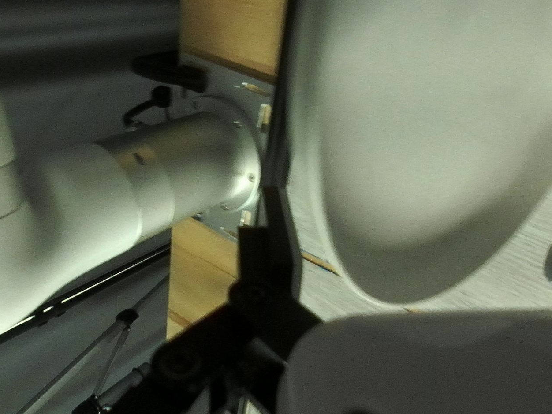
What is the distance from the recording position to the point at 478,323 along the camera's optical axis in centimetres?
8.2

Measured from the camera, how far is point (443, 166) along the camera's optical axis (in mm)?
278

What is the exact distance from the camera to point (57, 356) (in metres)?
0.99

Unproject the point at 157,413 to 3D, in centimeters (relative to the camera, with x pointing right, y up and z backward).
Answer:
(-2.2, -3.8, -8.6)

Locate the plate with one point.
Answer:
[434, 129]

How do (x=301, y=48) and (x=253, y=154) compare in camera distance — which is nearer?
(x=301, y=48)

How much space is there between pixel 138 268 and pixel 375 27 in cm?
100.7

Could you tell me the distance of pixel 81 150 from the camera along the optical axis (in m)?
0.36

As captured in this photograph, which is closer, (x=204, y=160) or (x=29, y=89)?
(x=204, y=160)

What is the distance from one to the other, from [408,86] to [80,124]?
2.027 ft

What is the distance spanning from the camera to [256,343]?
9.9 centimetres

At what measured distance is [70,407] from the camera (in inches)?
34.07

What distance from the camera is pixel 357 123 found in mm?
206

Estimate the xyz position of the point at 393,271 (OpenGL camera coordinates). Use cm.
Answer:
(6.1, -3.4, -25.8)

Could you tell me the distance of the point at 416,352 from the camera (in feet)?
0.25

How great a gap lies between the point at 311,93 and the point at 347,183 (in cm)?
7.5

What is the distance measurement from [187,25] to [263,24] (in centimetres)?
9.4

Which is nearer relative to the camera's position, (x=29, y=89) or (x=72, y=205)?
(x=72, y=205)
